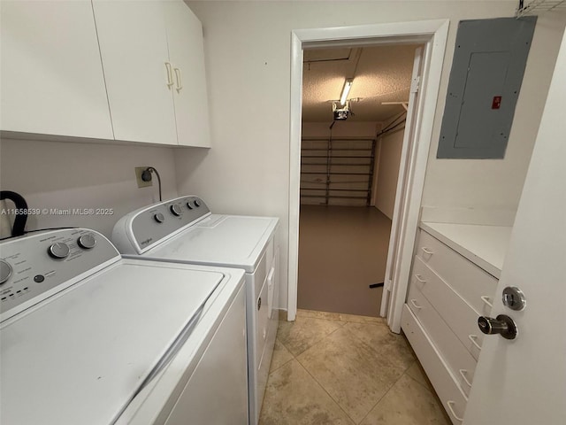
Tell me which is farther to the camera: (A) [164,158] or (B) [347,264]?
(B) [347,264]

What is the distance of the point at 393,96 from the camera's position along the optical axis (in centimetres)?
348

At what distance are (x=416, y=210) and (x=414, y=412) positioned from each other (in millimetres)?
1156

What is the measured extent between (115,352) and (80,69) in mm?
796

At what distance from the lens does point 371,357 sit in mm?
1516

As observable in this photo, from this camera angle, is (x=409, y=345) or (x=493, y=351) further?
(x=409, y=345)

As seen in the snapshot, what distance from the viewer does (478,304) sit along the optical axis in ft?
3.18

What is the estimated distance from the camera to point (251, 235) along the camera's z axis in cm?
118

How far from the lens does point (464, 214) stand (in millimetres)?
1426

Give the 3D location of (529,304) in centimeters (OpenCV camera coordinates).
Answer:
(61, 23, 54)

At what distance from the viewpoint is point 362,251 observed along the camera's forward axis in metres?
3.21

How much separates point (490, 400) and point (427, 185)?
112cm

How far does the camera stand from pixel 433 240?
133 cm

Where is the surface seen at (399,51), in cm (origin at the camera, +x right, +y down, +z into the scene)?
(104, -143, 195)

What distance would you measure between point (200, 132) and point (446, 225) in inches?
66.9

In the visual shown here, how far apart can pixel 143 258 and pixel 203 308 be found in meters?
0.46

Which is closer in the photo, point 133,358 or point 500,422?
point 133,358

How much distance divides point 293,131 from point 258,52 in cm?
54

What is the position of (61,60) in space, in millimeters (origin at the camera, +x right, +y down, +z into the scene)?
(-618, -423, 609)

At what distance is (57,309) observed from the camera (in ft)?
1.94

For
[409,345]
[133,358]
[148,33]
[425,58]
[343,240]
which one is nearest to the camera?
[133,358]

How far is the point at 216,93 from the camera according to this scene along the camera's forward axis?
149cm

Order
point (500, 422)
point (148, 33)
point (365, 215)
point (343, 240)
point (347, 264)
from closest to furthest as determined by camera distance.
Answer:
point (500, 422), point (148, 33), point (347, 264), point (343, 240), point (365, 215)
